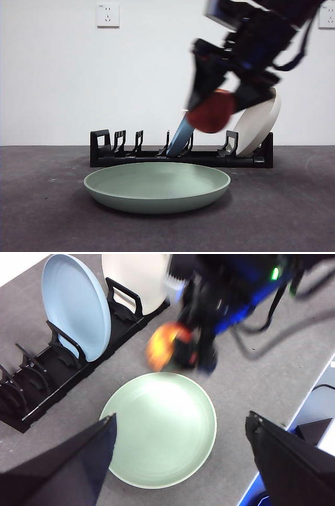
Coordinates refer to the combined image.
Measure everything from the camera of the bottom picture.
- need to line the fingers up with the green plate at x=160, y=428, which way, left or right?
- Left
